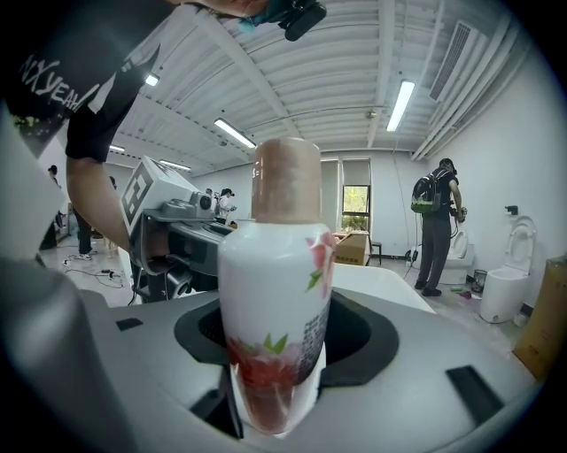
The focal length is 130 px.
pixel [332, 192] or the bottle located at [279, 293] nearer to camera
bottle located at [279, 293]
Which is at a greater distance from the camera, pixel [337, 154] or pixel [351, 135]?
pixel [337, 154]
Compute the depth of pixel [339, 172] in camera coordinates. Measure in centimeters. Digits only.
333
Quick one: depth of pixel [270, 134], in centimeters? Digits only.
302
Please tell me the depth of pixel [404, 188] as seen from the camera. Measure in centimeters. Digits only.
252
